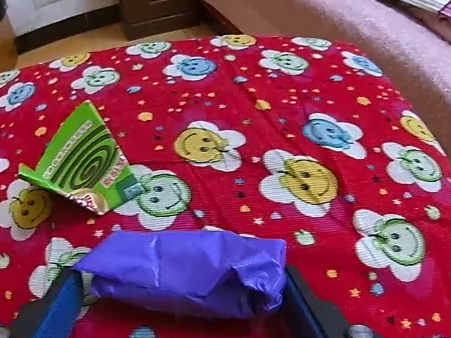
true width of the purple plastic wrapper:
1.2in
